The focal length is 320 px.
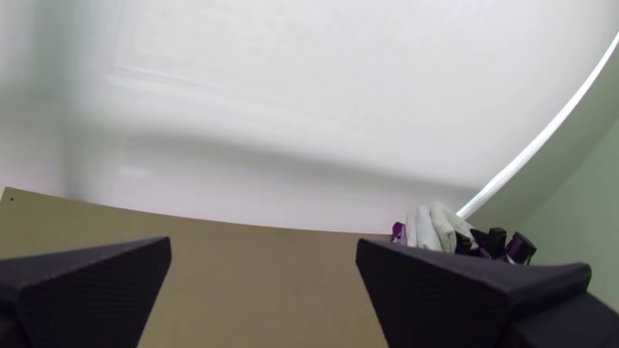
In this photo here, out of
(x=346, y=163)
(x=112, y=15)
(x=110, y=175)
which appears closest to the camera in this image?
(x=112, y=15)

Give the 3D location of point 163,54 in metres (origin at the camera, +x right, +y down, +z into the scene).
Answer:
(-0.200, -0.169, 0.383)

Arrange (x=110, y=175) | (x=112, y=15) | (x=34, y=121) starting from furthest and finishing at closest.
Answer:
1. (x=110, y=175)
2. (x=34, y=121)
3. (x=112, y=15)

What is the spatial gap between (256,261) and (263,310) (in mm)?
103

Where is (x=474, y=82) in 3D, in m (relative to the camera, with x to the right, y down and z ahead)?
(0.380, -0.200, 0.626)

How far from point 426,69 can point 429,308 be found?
57.6 cm

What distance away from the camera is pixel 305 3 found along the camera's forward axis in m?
0.396

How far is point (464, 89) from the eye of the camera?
0.633 meters

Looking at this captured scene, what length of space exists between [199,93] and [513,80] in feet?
2.416

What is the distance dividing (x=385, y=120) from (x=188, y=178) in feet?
1.353

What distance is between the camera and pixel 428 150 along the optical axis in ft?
2.505

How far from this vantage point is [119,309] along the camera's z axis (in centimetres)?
6.4

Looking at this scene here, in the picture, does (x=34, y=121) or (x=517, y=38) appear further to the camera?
(x=517, y=38)

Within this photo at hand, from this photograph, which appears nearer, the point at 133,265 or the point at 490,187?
the point at 133,265

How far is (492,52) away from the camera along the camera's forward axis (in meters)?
0.571

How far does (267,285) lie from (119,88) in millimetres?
439

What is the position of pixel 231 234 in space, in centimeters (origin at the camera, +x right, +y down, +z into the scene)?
(-15.4, 12.2, 61.2)

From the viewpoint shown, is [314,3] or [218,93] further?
[218,93]

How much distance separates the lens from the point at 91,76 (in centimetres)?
36.1

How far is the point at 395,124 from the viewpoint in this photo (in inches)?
25.68

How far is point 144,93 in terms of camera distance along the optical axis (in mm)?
419

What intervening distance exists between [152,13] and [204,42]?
0.086 meters

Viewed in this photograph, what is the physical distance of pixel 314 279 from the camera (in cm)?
64.2
